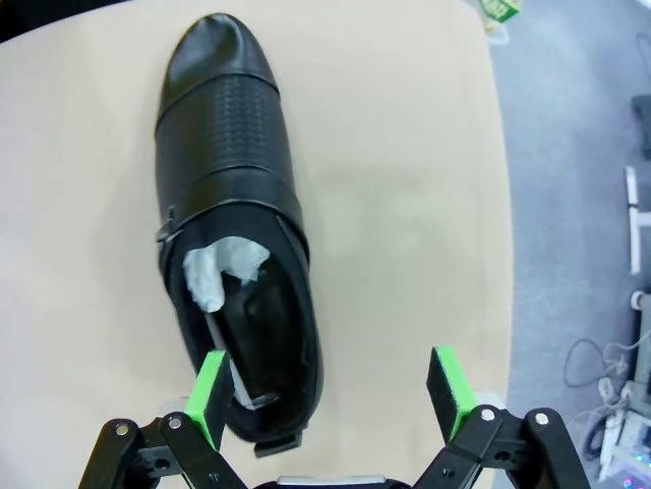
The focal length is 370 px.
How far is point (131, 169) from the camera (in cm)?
23.4
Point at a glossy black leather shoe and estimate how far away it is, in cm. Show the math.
Pixel: (225, 178)
Edge pixels: (159, 250), (301, 223)
Span in the image = sqrt((301 - 159)**2 + (250 - 223)**2) = 145 px
True span ~ 7.0 cm
Distance from the camera = focal length * true span / span in the image = 370 * 7.0 / 145 = 17.9 cm
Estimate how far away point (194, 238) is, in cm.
15.4
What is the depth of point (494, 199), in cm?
27.3
